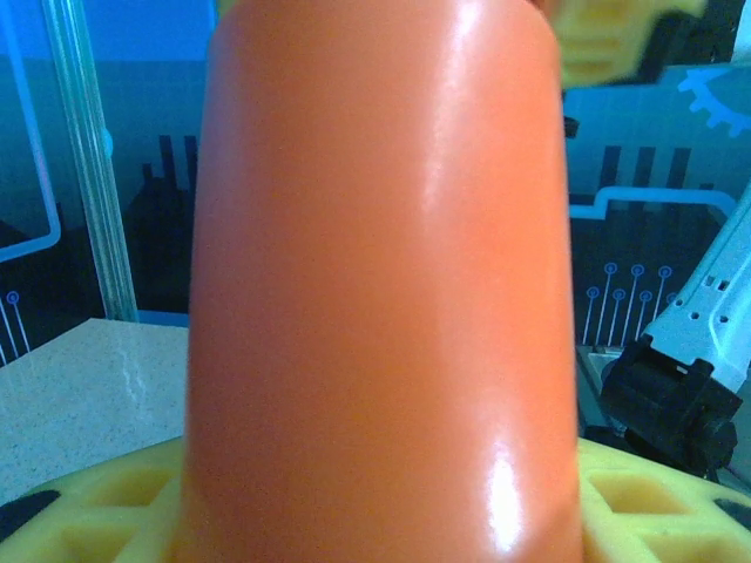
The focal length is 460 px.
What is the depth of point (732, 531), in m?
0.05
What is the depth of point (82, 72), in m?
0.68
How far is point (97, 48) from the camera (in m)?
0.68
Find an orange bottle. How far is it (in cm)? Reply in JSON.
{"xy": [381, 399], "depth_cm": 4.8}
